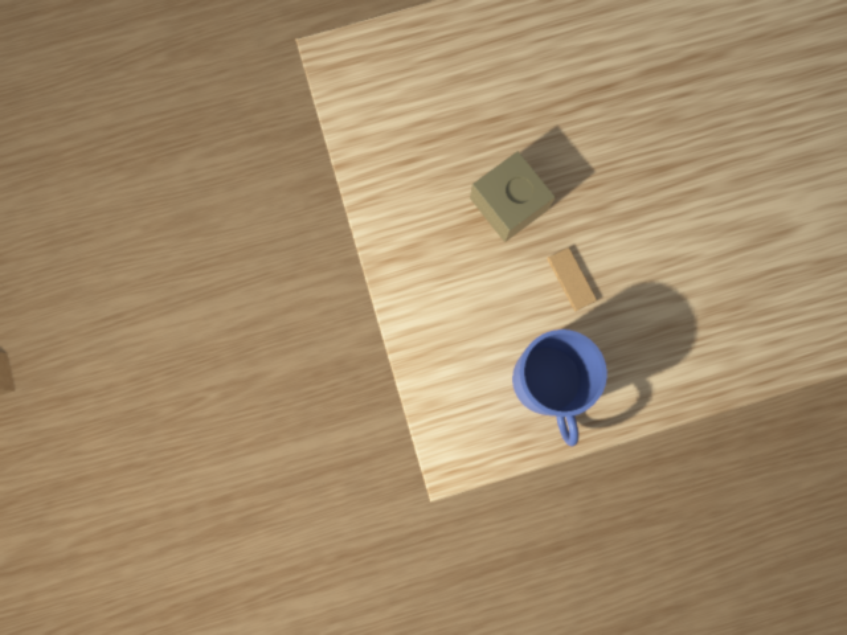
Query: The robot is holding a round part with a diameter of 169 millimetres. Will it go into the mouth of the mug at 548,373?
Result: no
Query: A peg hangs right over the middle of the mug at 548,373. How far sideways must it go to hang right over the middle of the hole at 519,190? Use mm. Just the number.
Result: 224
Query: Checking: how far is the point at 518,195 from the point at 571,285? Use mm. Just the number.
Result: 129
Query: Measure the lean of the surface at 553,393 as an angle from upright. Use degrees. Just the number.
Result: 90
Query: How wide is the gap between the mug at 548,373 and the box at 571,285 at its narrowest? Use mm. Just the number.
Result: 47
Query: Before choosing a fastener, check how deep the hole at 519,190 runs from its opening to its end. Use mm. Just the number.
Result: 5
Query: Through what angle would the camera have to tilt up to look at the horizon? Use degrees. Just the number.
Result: 81
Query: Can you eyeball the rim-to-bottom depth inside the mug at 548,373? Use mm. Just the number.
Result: 105
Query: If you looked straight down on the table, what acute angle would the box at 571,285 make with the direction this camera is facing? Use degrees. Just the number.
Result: 23
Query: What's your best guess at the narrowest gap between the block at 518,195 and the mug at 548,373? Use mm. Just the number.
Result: 133
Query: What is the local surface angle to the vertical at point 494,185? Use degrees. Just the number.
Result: 90
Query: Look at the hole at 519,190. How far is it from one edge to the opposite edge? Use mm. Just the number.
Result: 33
